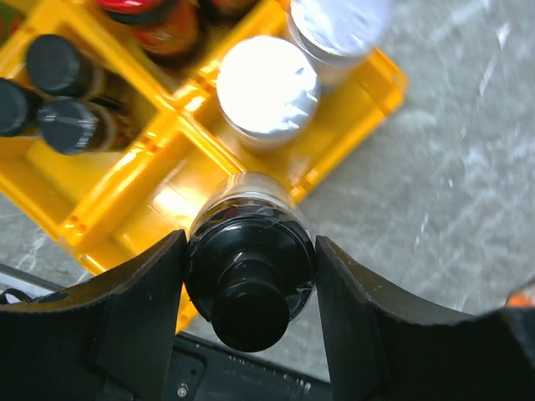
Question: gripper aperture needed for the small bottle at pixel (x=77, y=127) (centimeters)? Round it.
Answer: About 3 cm.

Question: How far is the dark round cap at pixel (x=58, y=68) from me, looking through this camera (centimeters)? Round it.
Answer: About 22 cm.

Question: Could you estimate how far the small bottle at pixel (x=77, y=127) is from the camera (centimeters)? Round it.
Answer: About 23 cm.

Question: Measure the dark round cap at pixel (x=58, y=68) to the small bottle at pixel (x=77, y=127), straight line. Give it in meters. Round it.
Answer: About 0.04 m.

